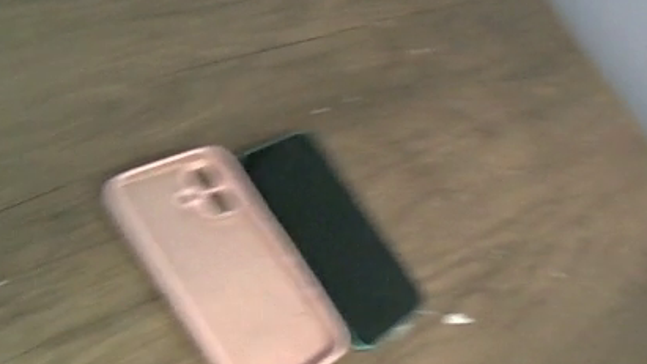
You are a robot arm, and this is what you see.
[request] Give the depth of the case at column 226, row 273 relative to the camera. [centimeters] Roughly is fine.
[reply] Its depth is about 36 centimeters.
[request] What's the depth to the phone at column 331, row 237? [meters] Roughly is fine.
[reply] Close to 0.40 meters.
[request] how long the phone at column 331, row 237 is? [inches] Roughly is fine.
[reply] Probably 6 inches.
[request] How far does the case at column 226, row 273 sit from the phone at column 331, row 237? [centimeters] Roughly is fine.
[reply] Estimated: 8 centimeters.
